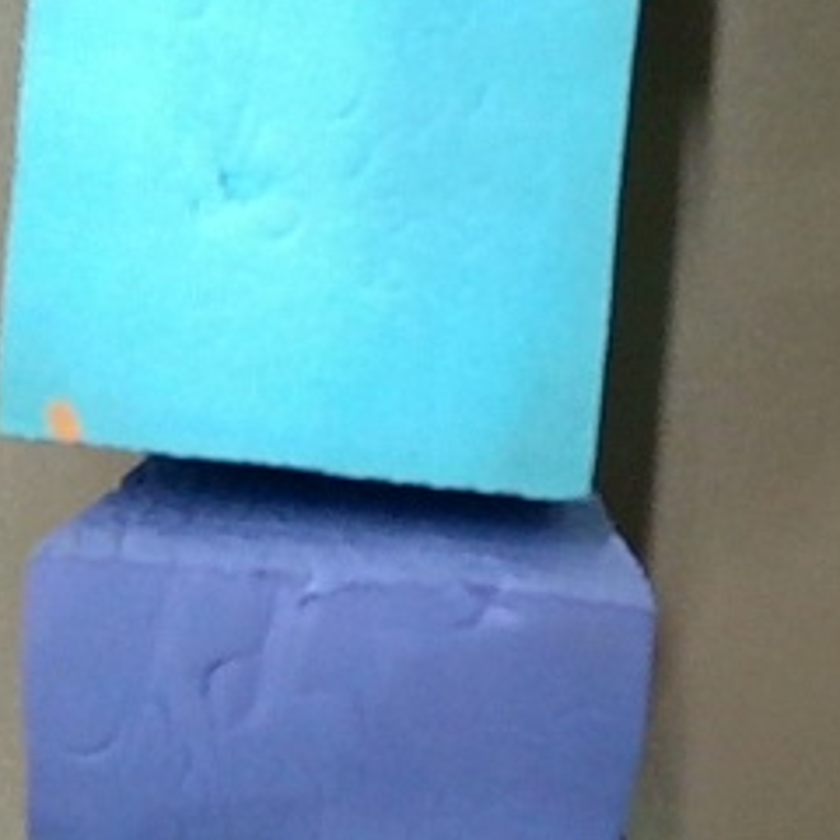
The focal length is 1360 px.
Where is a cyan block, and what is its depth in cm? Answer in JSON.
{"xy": [330, 61], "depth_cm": 12.9}
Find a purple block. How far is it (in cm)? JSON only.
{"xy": [341, 712], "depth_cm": 12.6}
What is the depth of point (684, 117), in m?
0.19
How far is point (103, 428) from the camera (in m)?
0.13
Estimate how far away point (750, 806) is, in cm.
19.6
